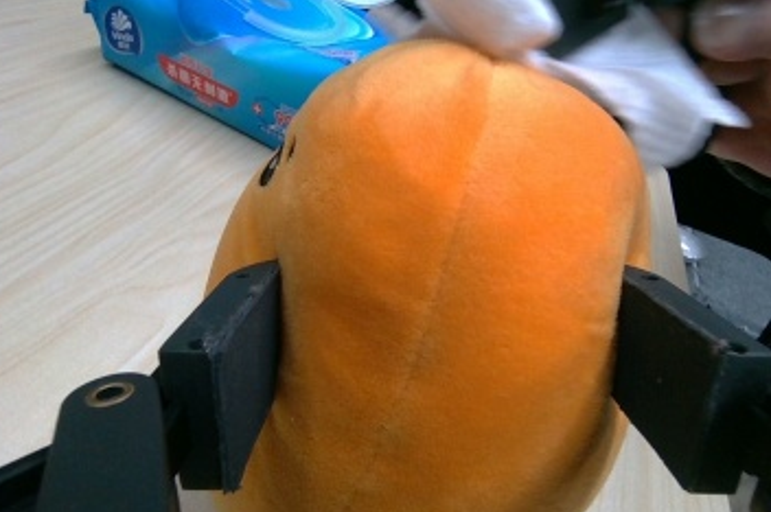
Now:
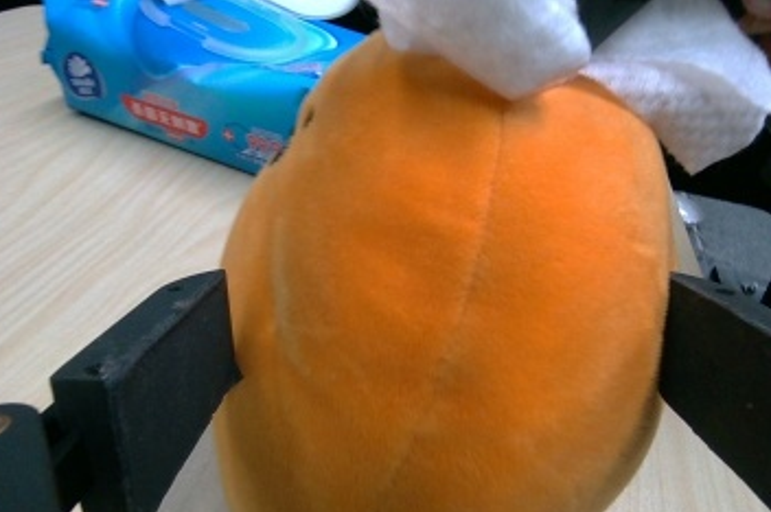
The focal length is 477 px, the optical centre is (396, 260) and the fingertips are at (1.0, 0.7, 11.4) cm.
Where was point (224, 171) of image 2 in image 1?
[248, 143]
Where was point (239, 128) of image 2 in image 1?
[269, 103]
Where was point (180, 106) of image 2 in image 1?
[215, 73]
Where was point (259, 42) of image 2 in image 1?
[299, 22]
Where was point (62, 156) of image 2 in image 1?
[93, 105]
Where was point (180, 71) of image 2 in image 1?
[220, 39]
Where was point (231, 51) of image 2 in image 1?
[271, 27]
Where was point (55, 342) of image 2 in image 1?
[71, 282]
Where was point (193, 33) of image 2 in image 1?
[237, 5]
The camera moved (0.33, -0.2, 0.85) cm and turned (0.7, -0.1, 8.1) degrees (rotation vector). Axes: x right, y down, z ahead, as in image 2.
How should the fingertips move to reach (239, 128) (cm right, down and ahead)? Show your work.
Match in image 1: (269, 103)
Lens distortion: small
Without the rotation = (269, 103) rotated by (-0.7, 0.1, -8.1) degrees = (250, 129)
Disparity in x = 250 − 239 = 11 px
Pixels from centre = 250 − 396 = -146 px
Depth = (focal length × move right − pixels from centre × move ahead) ÷ disparity = (477 × 0.33 − (-146) × 0.85) ÷ 11 = (157.41 − (-124.1)) ÷ 11 = 281.51 ÷ 11 = 25.6 cm
Right of the camera = (x − centre x) × depth ÷ focal length = (239 − 396) × 25.6 ÷ 477 = -8.4 cm
Down from the camera = (y − centre y) × depth ÷ focal length = (128 − 260) × 25.6 ÷ 477 = -7.1 cm
Offset = (right, down, depth) − fingertips = (-8.4, -7.1, 25.6) − (1.0, 0.7, 11.4) = (-9.4, -7.8, 14.2) cm
Would closing now pinch that exact spot? no
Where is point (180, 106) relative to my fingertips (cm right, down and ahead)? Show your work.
Match in image 1: (215, 73)
Lens distortion: small
Without the rotation = (215, 73) rotated by (-0.7, 0.1, -8.1) degrees = (193, 107)
Disparity in x = 193 − 180 = 13 px
Pixels from centre = 193 − 396 = -203 px
Depth = (focal length × move right − pixels from centre × move ahead) ÷ disparity = (477 × 0.33 − (-203) × 0.85) ÷ 13 = (157.41 − (-172.55)) ÷ 13 = 329.96 ÷ 13 = 25.4 cm
Right of the camera = (x − centre x) × depth ÷ focal length = (180 − 396) × 25.4 ÷ 477 = -11.5 cm
Down from the camera = (y − centre y) × depth ÷ focal length = (106 − 260) × 25.4 ÷ 477 = -8.2 cm
Offset = (right, down, depth) − fingertips = (-11.5, -8.2, 25.4) − (1.0, 0.7, 11.4) = (-12.5, -8.9, 14.0) cm
Would closing now pinch that exact spot? no
